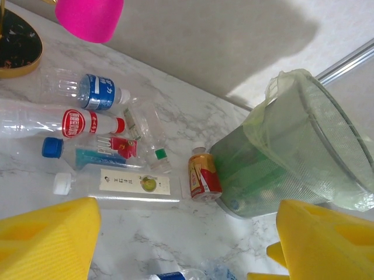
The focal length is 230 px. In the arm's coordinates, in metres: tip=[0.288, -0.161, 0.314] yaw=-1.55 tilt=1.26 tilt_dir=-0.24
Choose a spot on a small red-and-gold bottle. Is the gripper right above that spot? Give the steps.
Small red-and-gold bottle: pixel (204, 175)
Going straight down, the gripper lands at: (40, 274)
Offset right in the picture ≈ 0.233 m
Offset up in the picture ≈ 0.196 m
Picture right, in the arm's axes = (cos(yaw), sin(yaw)) = (cos(-1.55), sin(-1.55)) = (0.021, -1.000)
Picture up, in the arm's axes = (-sin(yaw), cos(yaw)) = (1.000, 0.021)
Move = offset right × picture right + offset up × picture up = 0.233 × (0.021, -1.000) + 0.196 × (1.000, 0.021) = (0.201, -0.229) m
New position = tip + move = (0.288, -0.161) + (0.201, -0.229) = (0.489, -0.390) m
Distance to move = √(0.201² + (-0.229)²) = 0.305 m
Lined up (within 0.02 m)? 0.305 ≥ 0.02, so no
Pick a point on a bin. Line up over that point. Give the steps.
Bin: pixel (304, 152)
Going straight down, the gripper lands at: (40, 274)
Offset right in the picture ≈ 0.283 m
Offset up in the picture ≈ 0.178 m
Picture right, in the arm's axes = (cos(yaw), sin(yaw)) = (cos(-1.55), sin(-1.55)) = (0.021, -1.000)
Picture up, in the arm's axes = (-sin(yaw), cos(yaw)) = (1.000, 0.021)
Move = offset right × picture right + offset up × picture up = 0.283 × (0.021, -1.000) + 0.178 × (1.000, 0.021) = (0.184, -0.279) m
New position = tip + move = (0.288, -0.161) + (0.184, -0.279) = (0.472, -0.440) m
Distance to move = √(0.184² + (-0.279)²) = 0.334 m
Lined up before the move (within 0.02 m)? 0.334 ≥ 0.02, so no
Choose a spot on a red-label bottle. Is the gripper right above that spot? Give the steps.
Red-label bottle: pixel (70, 122)
Going straight down, the gripper lands at: (40, 274)
Offset right in the picture ≈ -0.039 m, after correcting for the viewing angle (in raw pixels, the point is right of the landing spot)
Offset up in the picture ≈ 0.197 m
Picture right, in the arm's axes = (cos(yaw), sin(yaw)) = (cos(-1.55), sin(-1.55)) = (0.021, -1.000)
Picture up, in the arm's axes = (-sin(yaw), cos(yaw)) = (1.000, 0.021)
Move = offset right × picture right + offset up × picture up = -0.039 × (0.021, -1.000) + 0.197 × (1.000, 0.021) = (0.196, 0.043) m
New position = tip + move = (0.288, -0.161) + (0.196, 0.043) = (0.484, -0.118) m
Distance to move = √(0.196² + 0.043²) = 0.201 m
Lined up (within 0.02 m)? 0.201 ≥ 0.02, so no
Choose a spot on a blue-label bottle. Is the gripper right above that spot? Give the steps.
Blue-label bottle: pixel (96, 90)
Going straight down, the gripper lands at: (40, 274)
Offset right in the picture ≈ -0.021 m, after correcting for the viewing angle (in raw pixels, the point is right of the landing spot)
Offset up in the picture ≈ 0.277 m
Picture right, in the arm's axes = (cos(yaw), sin(yaw)) = (cos(-1.55), sin(-1.55)) = (0.021, -1.000)
Picture up, in the arm's axes = (-sin(yaw), cos(yaw)) = (1.000, 0.021)
Move = offset right × picture right + offset up × picture up = -0.021 × (0.021, -1.000) + 0.277 × (1.000, 0.021) = (0.277, 0.027) m
New position = tip + move = (0.288, -0.161) + (0.277, 0.027) = (0.565, -0.134) m
Distance to move = √(0.277² + 0.027²) = 0.278 m
Lined up (within 0.02 m)? 0.278 ≥ 0.02, so no
